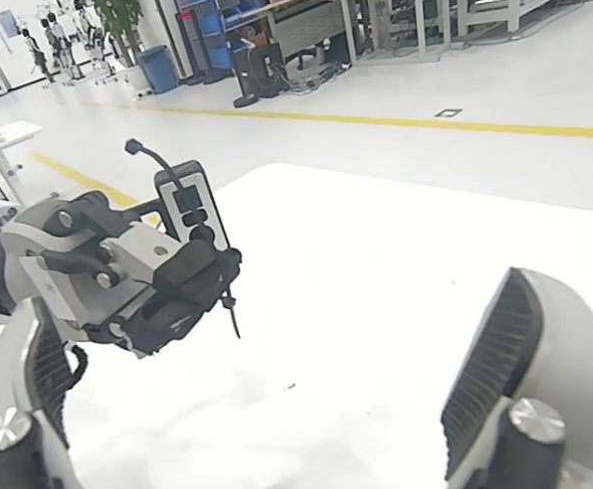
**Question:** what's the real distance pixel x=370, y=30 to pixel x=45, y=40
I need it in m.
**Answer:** I get 4.32 meters.

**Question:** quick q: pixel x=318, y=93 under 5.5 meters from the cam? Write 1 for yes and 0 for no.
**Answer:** 1

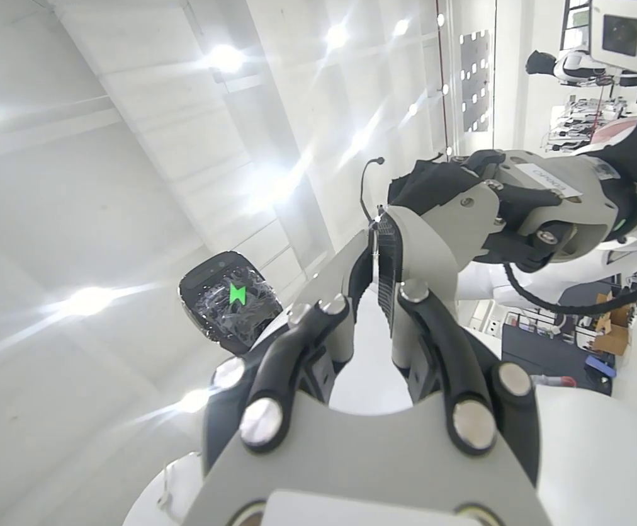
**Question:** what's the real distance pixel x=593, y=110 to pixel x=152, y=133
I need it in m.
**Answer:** I get 6.52 meters.

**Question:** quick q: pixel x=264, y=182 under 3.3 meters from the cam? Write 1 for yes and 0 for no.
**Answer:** 0

